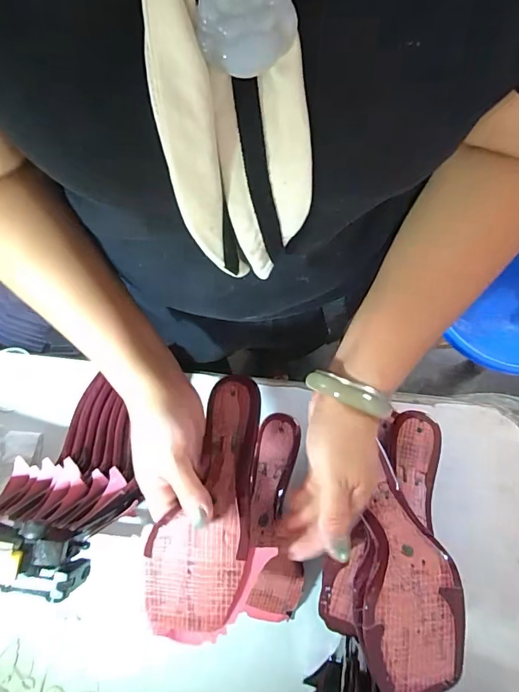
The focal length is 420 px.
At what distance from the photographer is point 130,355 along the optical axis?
0.339m

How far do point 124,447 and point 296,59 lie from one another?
411 mm

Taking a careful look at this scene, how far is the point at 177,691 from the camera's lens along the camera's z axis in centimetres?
47.5

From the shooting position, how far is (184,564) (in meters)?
0.341

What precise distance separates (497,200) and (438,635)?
33.1 centimetres

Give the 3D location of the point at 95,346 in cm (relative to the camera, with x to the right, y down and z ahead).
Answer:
(-13.7, 0.1, 35.2)

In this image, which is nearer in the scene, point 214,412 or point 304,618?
point 214,412

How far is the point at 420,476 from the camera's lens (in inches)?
16.81

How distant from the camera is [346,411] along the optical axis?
1.035 feet

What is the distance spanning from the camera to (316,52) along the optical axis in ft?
0.482

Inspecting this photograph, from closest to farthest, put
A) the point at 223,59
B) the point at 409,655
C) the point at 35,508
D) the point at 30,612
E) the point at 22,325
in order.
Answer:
the point at 223,59, the point at 409,655, the point at 35,508, the point at 30,612, the point at 22,325

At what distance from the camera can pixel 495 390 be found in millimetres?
1393

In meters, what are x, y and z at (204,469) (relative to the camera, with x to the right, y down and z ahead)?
(-0.048, 0.109, 0.374)

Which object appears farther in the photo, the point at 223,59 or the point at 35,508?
the point at 35,508

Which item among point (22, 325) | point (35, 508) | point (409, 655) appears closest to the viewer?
point (409, 655)

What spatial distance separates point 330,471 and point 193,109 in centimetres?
25.1

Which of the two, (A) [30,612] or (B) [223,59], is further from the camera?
(A) [30,612]

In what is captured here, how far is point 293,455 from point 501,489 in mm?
251

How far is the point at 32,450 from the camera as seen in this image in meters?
0.526

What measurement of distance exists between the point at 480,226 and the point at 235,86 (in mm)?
212

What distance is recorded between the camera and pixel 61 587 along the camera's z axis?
351 millimetres

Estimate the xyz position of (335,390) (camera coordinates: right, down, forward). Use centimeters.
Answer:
(5.9, 3.4, 32.9)

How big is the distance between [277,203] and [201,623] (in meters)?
0.334
